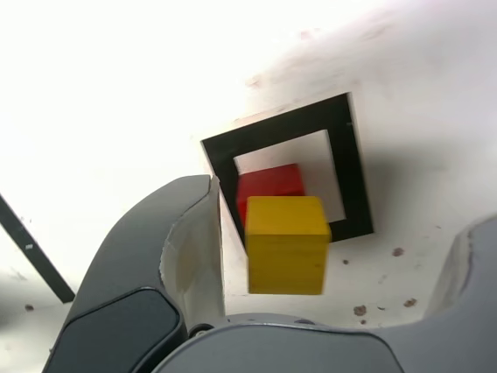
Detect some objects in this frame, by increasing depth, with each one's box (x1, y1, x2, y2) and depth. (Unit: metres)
black square frame: [201, 93, 374, 243]; 0.213 m
red cube: [236, 164, 305, 226]; 0.214 m

